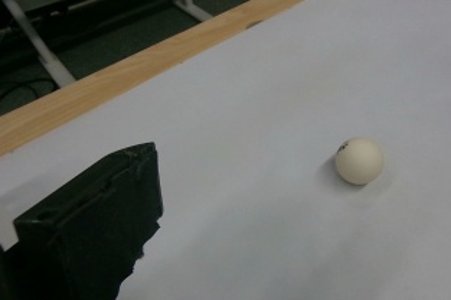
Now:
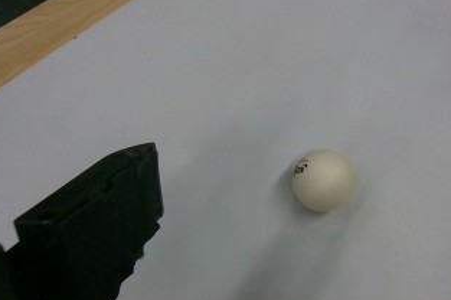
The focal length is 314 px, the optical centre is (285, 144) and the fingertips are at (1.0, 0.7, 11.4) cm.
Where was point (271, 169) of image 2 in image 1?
[318, 155]
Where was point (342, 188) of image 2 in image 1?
[373, 165]
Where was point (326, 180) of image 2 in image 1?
[361, 158]
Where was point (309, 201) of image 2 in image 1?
[346, 173]
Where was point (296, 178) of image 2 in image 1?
[338, 154]
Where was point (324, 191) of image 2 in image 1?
[359, 164]
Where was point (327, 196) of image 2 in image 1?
[361, 169]
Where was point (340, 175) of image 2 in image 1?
[372, 155]
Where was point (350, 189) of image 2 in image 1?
[379, 168]
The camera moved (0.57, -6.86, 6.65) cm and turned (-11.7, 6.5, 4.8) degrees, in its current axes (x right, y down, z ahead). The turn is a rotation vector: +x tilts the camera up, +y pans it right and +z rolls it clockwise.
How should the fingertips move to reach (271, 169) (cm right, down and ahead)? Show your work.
Match in image 1: (318, 155)
Lens distortion: small
With the camera's turn undone = (318, 155) rotated by (11.7, -6.5, -4.8) degrees = (280, 89)
Disparity in y = 89 − 169 = -80 px
Pixels from centre = 89 − 144 = -55 px
Depth = (focal length × move down − pixels from centre × move ahead) / disparity = (314 × (-6.86) − (-55) × 6.65) / (-80) = (-2154.04 − (-365.75)) / (-80) = -1788.29 / (-80) = 22.4 cm
Right of the camera = (x − centre x) × depth / focal length = (271 − 285) × 22.4 / 314 = -1.0 cm
Down from the camera = (y − centre y) × depth / focal length = (169 − 144) × 22.4 / 314 = 1.8 cm
Offset = (right, down, depth) − fingertips = (-1.0, 1.8, 22.4) − (1.0, 0.7, 11.4) = (-2.0, 1.1, 11.0) cm
Between the fingers? no
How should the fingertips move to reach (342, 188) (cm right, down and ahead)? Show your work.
Match in image 1: (373, 165)
Lens distortion: small
With the camera's turn undone = (373, 165) rotated by (11.7, -6.5, -4.8) degrees = (335, 95)
Disparity in y = 95 − 188 = -93 px
Pixels from centre = 95 − 144 = -49 px
Depth = (focal length × move down − pixels from centre × move ahead) / disparity = (314 × (-6.86) − (-49) × 6.65) / (-93) = (-2154.04 − (-325.85)) / (-93) = -1828.19 / (-93) = 19.7 cm
Right of the camera = (x − centre x) × depth / focal length = (342 − 285) × 19.7 / 314 = 3.6 cm
Down from the camera = (y − centre y) × depth / focal length = (188 − 144) × 19.7 / 314 = 2.8 cm
Offset = (right, down, depth) − fingertips = (3.6, 2.8, 19.7) − (1.0, 0.7, 11.4) = (2.6, 2.1, 8.3) cm
Between the fingers? no
